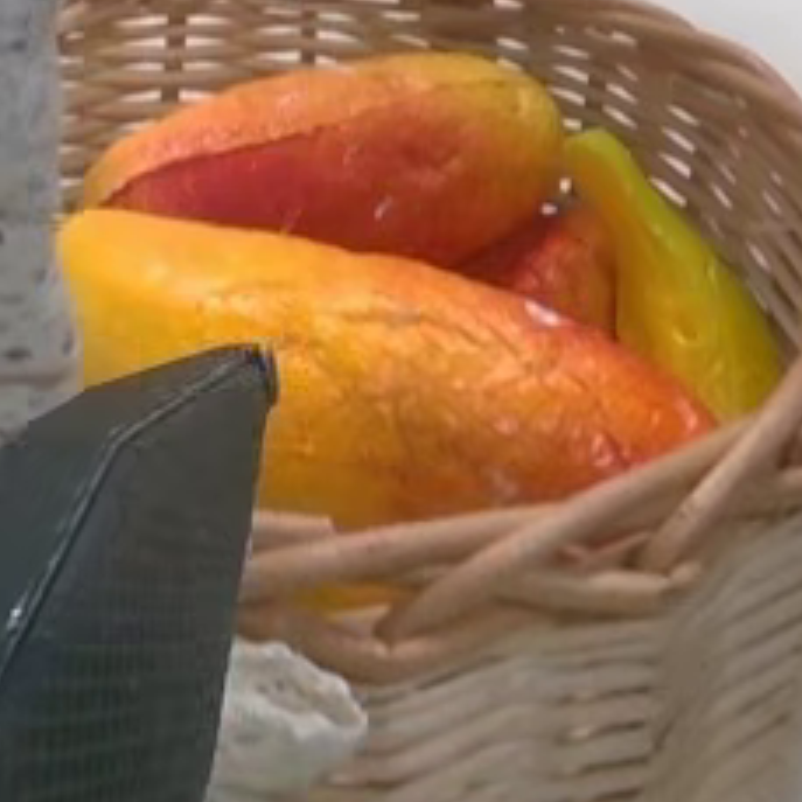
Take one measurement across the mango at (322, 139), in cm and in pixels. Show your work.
True size ≈ 7.5 cm
Edges: (166, 115), (554, 175)
Apparent size = sqrt((554 - 166)^2 + (175 - 115)^2) = 393 px
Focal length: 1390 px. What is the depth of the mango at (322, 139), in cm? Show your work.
Depth = focal length * true size / apparent size = 1390 * 7.5 / 393 = 26.5 cm
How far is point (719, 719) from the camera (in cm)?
18.8
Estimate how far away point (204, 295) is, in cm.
20.4
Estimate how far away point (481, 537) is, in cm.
14.9
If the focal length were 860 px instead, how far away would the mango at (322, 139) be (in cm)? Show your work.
Depth = focal length * true size / apparent size = 860 * 7.5 / 393 = 16.4 cm
